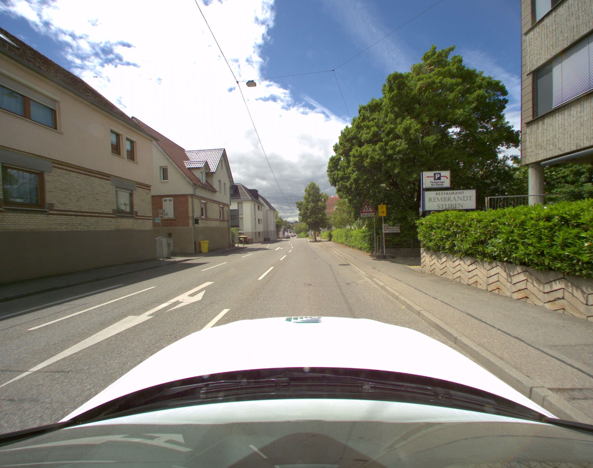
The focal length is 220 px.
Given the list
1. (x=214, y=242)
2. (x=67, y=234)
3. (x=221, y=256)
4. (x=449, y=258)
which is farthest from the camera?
(x=214, y=242)

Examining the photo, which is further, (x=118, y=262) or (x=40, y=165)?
(x=118, y=262)

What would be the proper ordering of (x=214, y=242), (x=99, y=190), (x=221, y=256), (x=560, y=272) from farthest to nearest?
1. (x=214, y=242)
2. (x=221, y=256)
3. (x=99, y=190)
4. (x=560, y=272)

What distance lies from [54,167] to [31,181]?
0.86 metres

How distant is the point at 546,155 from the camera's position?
7.05m

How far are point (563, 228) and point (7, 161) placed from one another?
47.7 ft

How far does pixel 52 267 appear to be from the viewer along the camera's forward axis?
28.1ft

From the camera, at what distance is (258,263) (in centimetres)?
1171

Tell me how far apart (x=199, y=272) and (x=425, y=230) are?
8794 millimetres

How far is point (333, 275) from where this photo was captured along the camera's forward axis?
8.12m

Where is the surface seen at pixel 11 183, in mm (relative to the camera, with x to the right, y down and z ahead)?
(-10238, -1720, 7860)

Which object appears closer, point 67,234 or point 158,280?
point 158,280

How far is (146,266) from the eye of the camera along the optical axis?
1121cm

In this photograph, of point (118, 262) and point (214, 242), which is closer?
point (118, 262)

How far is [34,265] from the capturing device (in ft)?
26.2

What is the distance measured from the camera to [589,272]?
309cm

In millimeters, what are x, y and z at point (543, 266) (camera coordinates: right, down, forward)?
(4156, 566, 3789)

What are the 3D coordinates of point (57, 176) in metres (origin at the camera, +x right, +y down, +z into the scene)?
(-9.71, -2.21, 8.88)

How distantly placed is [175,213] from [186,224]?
1348mm

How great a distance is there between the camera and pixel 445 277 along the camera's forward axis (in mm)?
6575

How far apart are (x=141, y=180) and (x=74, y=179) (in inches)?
149

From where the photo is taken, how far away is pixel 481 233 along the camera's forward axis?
505 centimetres

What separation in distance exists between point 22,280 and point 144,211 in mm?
6615
